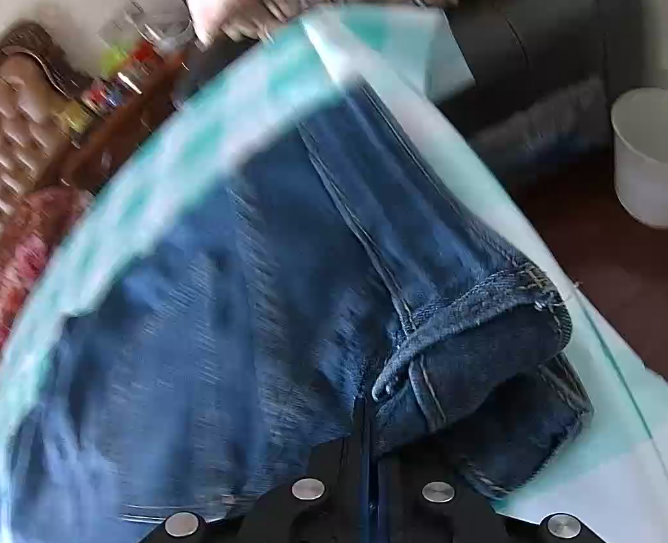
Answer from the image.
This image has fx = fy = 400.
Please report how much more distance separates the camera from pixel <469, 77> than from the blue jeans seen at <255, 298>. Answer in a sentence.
It's 37.6 cm deeper.
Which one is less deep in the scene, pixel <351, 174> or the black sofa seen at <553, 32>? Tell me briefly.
Pixel <351, 174>, I think.
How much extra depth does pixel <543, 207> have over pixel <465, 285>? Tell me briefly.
Looks like 70.6 cm.
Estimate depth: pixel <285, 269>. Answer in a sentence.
The camera is 16.5 cm from pixel <285, 269>.
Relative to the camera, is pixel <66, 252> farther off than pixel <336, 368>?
Yes
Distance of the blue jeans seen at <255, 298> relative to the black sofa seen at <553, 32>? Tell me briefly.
Close to 64.9 cm.
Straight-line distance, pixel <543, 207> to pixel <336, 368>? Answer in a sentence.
It comes to 85.2 cm.
